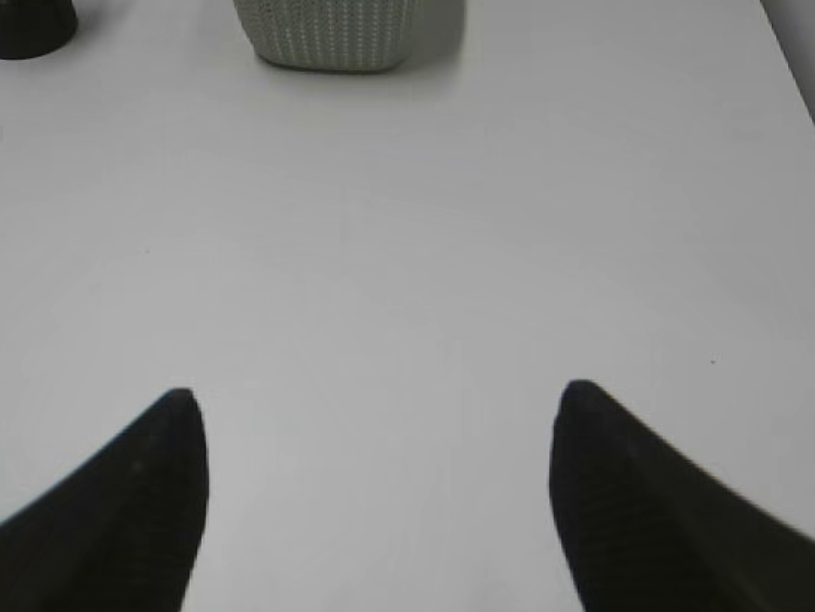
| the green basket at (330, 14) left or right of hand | left |
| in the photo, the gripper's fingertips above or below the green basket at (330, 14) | below |
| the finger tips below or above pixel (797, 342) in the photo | below |
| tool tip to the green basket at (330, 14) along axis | 0.43 m |
